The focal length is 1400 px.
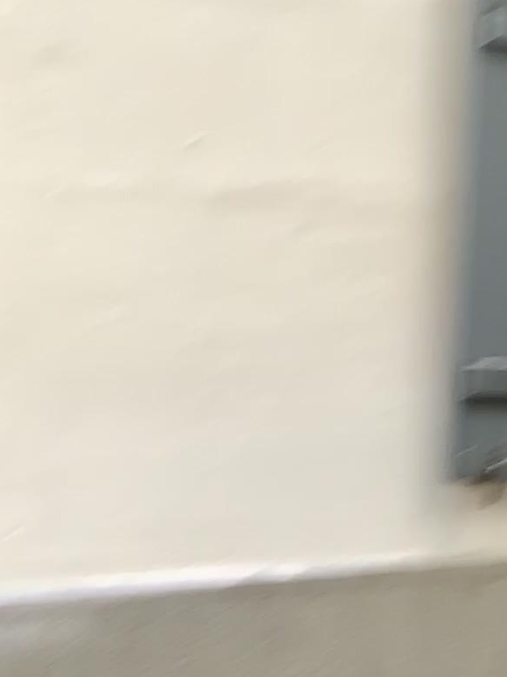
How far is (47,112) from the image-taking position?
107 inches

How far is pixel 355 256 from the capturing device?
308cm

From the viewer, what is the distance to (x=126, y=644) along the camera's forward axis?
9.43 ft

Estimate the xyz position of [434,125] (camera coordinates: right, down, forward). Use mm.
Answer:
(407, -478, 3146)

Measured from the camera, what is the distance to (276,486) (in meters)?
3.05

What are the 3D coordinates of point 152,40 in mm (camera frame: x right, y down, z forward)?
(-204, -606, 2803)

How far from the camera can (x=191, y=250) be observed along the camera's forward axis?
114 inches

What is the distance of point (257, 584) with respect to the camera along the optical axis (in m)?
3.01

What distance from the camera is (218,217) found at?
2.91m

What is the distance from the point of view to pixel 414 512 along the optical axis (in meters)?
3.22

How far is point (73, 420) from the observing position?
2798 millimetres
